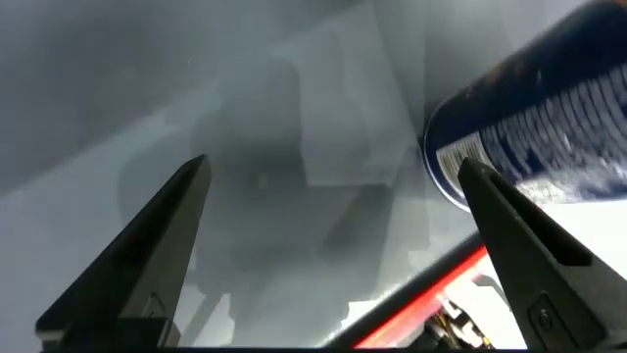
Input: Guess how far point column 548, row 81 is from the lens. Roughly is fine.
Output: 4 inches
Input: Judge whether point column 35, row 198 lies more than 9 inches away from the camera.
Output: no
Input: How far is point column 456, row 226 from me, looking through this camera? Roughly is fine.
Output: 6 inches
Input: Would point column 429, row 149 be more than 10 inches from the camera in this shot?
Output: no
Input: What's the range from the camera to point column 269, row 94? Roughly is fine.
Output: 7 inches
Input: Does point column 103, row 153 lie beyond 7.9 inches of the camera?
Output: no
